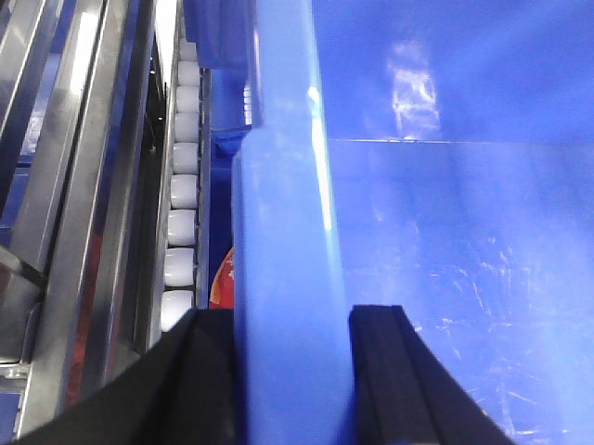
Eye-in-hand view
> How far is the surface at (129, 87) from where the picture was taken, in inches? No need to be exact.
17 inches
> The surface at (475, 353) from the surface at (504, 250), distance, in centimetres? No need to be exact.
7 centimetres
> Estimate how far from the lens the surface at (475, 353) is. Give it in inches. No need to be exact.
11 inches
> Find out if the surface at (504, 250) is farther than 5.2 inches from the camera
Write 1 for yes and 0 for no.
1
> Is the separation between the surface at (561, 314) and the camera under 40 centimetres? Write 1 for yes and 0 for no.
1
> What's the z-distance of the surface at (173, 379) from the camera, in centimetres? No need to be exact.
8 centimetres
